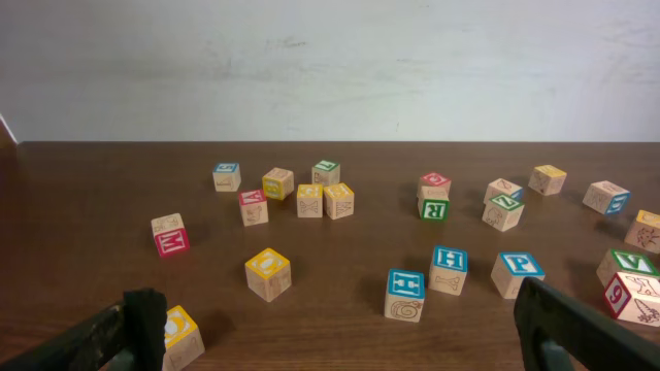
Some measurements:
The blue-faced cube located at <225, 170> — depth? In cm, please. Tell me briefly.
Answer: In this image, the depth of the blue-faced cube located at <225, 170> is roughly 46.1cm.
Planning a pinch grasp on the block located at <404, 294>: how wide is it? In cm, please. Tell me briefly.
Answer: For the block located at <404, 294>, the width is 3.2cm.
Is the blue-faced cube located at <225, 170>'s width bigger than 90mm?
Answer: No.
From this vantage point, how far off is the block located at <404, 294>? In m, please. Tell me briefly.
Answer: Looking through the camera, the block located at <404, 294> is about 0.276m away.
